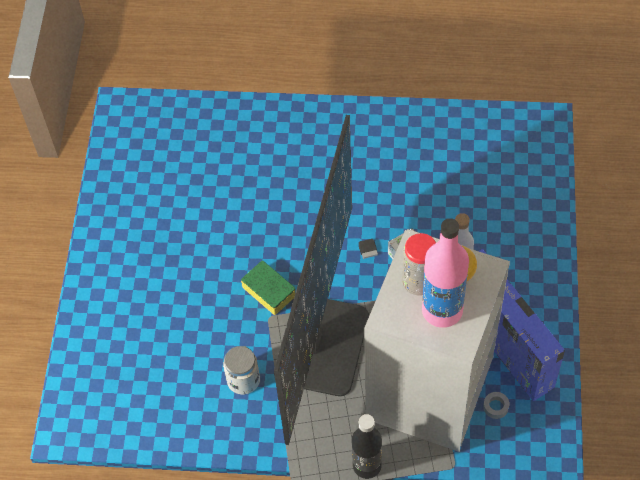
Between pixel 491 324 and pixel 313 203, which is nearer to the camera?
pixel 491 324

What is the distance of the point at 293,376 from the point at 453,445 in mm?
418

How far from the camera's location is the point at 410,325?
2.529 meters

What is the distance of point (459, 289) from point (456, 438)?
1.631ft

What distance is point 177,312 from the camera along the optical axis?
9.963ft

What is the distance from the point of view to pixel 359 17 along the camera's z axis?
4493 mm

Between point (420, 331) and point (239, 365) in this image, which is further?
point (239, 365)

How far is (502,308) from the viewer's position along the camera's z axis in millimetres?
2805

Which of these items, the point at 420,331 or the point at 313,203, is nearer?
the point at 420,331

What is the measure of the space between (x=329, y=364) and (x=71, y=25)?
187.1cm

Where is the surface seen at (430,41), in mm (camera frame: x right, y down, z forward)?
(357, -642, 4433)

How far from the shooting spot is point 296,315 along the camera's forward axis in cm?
252.1

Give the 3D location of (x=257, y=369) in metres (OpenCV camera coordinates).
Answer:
(-0.131, 0.272, 2.885)

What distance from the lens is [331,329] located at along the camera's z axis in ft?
9.807

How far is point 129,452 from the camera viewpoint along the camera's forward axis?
9.429 feet

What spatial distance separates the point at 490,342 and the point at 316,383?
38.7 cm

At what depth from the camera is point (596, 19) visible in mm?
4455
